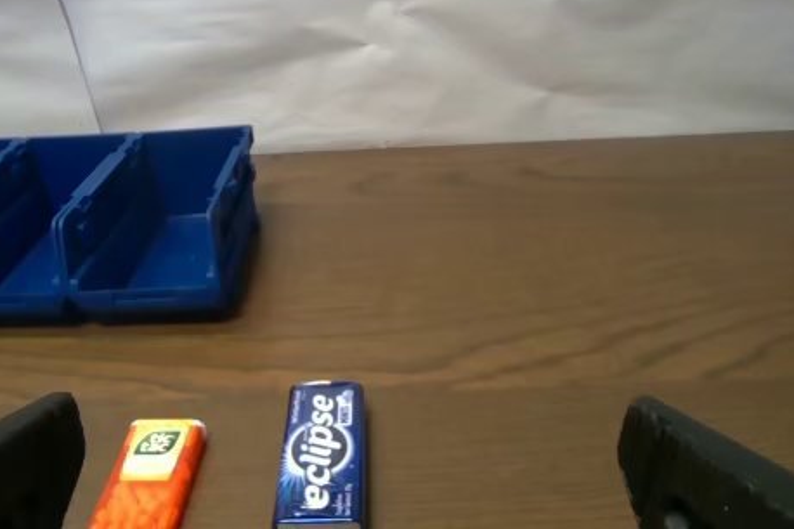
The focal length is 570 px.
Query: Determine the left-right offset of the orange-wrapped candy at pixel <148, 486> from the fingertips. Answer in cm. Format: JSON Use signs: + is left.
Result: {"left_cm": 9.7}
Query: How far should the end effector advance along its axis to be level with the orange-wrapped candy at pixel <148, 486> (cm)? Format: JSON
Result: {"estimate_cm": 9.5}
